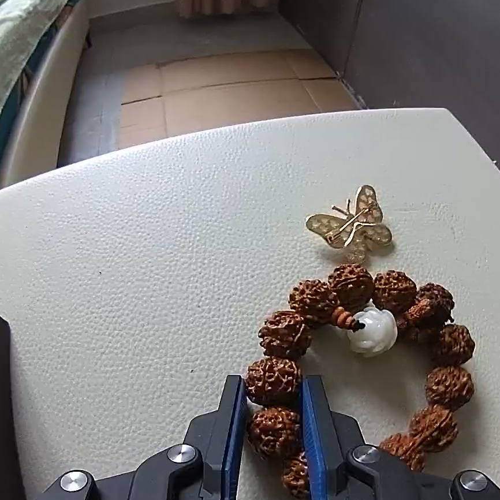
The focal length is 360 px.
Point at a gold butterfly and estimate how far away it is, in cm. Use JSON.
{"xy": [359, 232], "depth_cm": 15.7}
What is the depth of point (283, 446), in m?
0.107
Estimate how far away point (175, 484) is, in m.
0.070
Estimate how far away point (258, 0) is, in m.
1.124
